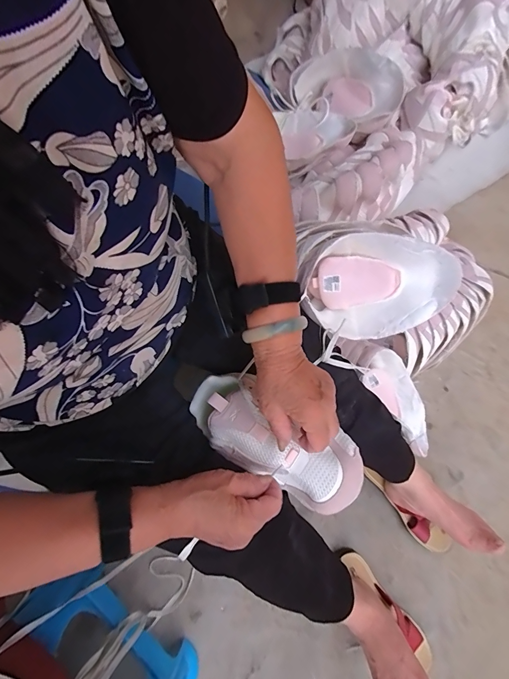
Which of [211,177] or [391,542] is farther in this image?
[391,542]

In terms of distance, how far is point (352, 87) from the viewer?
0.684m

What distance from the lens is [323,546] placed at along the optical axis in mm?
517

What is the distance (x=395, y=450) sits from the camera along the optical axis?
1.881ft

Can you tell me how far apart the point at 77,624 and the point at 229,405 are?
0.593m

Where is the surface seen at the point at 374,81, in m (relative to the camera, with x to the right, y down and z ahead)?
(0.229, -0.492, 0.644)

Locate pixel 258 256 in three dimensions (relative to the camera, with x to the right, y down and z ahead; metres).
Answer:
(0.004, -0.076, 0.310)

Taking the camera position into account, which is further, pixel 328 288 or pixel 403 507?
pixel 403 507

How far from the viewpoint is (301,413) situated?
319 mm

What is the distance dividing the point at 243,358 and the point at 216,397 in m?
0.069

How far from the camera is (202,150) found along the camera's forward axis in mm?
286

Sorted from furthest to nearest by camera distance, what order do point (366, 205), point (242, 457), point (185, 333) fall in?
point (366, 205) > point (185, 333) > point (242, 457)

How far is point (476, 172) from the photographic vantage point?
0.987m

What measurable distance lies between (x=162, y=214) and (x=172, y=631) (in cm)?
72.5

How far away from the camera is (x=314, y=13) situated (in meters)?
0.862

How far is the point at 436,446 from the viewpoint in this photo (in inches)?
29.20

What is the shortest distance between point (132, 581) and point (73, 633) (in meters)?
0.126

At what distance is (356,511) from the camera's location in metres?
0.710

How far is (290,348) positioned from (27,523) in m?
0.255

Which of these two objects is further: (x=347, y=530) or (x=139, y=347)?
(x=347, y=530)

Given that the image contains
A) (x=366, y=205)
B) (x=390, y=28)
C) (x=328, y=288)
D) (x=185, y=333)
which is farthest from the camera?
(x=390, y=28)

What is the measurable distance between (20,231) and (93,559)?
0.800ft

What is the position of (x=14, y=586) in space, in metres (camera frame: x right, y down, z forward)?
(-0.171, 0.176, 0.240)
